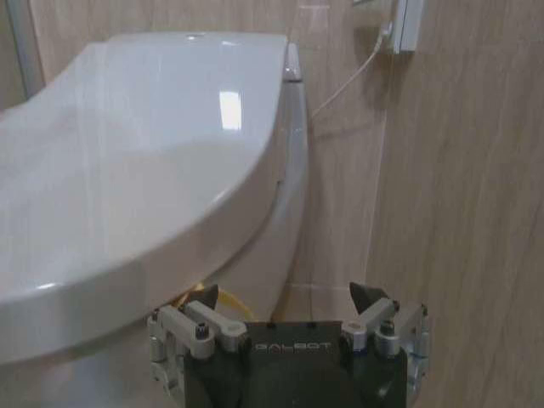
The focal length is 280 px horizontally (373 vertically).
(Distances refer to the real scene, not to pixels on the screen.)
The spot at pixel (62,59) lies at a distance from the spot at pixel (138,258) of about 85 cm.
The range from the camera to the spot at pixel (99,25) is 73 cm.
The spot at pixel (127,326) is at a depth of 20 cm.
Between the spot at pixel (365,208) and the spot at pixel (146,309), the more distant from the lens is the spot at pixel (365,208).
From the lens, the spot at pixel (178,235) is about 21 cm away.
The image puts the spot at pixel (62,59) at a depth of 78 cm.
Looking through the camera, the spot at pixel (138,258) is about 19 cm away.
